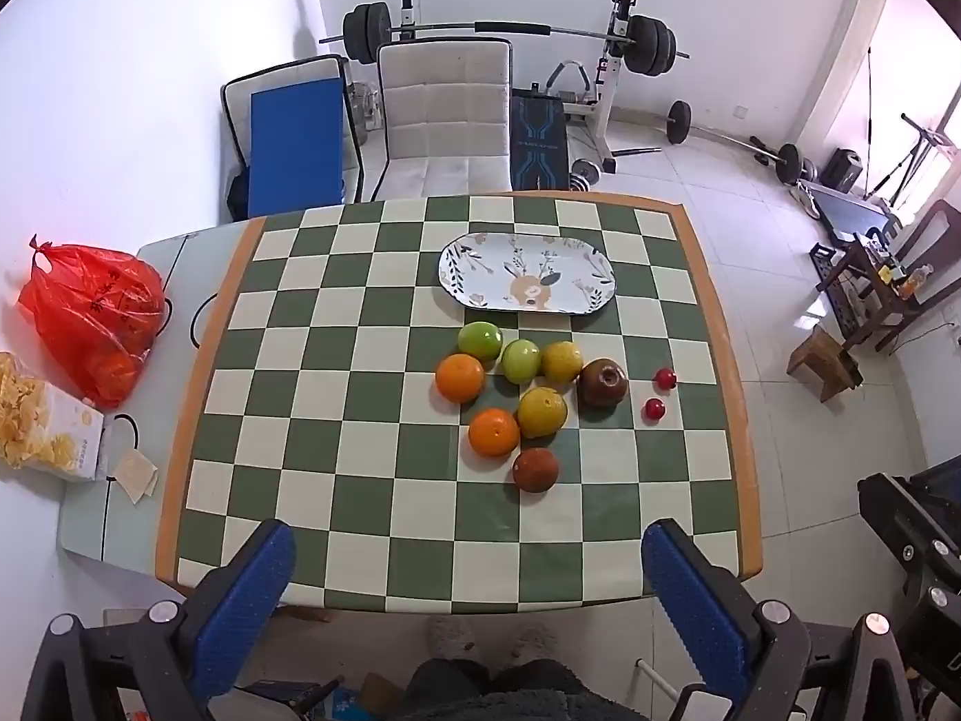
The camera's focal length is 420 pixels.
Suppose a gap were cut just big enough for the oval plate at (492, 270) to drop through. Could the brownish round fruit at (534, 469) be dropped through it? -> yes
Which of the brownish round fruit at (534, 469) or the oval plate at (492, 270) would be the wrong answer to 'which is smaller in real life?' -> the oval plate
